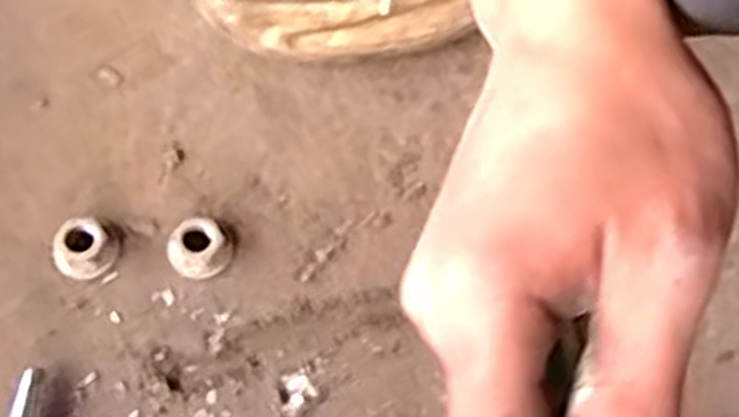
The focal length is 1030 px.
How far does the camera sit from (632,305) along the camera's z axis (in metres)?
0.211

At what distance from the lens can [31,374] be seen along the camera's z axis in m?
0.380

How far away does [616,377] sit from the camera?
8.30 inches

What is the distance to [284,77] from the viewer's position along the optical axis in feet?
1.461

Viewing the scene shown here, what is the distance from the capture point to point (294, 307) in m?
0.405

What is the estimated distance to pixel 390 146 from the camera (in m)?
0.435

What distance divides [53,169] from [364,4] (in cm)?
14.4

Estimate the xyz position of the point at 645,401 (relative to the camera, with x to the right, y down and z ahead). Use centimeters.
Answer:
(5.7, 4.0, 20.9)

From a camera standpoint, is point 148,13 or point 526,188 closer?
point 526,188

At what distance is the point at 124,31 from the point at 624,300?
11.98 inches

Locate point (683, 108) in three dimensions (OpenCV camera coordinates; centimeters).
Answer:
(6.9, -2.2, 22.4)

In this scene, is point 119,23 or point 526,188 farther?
point 119,23

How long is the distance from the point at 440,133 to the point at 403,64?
0.037 m

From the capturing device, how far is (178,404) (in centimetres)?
38.9

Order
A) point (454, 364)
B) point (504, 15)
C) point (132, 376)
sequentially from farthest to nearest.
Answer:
point (132, 376) → point (504, 15) → point (454, 364)

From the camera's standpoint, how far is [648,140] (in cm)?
21.9

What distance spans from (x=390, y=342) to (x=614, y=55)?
0.196m

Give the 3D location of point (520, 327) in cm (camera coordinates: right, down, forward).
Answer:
(3.1, 2.5, 21.3)

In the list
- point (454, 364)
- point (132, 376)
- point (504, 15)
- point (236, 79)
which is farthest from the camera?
point (236, 79)

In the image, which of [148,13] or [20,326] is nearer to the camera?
[20,326]

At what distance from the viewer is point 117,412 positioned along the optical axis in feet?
1.272

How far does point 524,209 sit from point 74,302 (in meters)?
0.240
